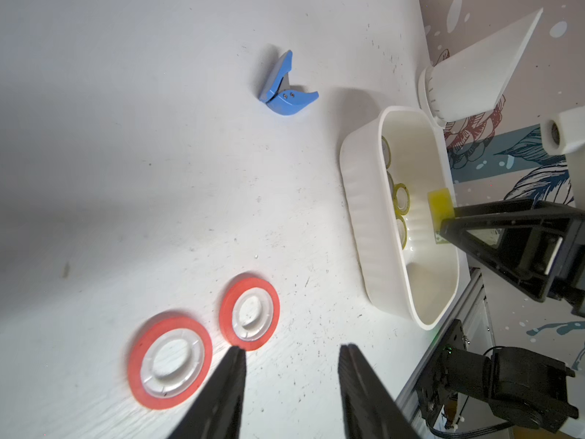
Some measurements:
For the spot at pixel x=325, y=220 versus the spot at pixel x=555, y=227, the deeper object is the spot at pixel x=325, y=220.
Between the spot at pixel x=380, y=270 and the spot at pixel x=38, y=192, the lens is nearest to the spot at pixel x=38, y=192.
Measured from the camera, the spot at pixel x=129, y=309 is sixteen centimetres away.
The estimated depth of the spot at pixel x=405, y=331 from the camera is thirty-eight centimetres.
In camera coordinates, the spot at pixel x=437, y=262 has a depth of thirty-seven centimetres.
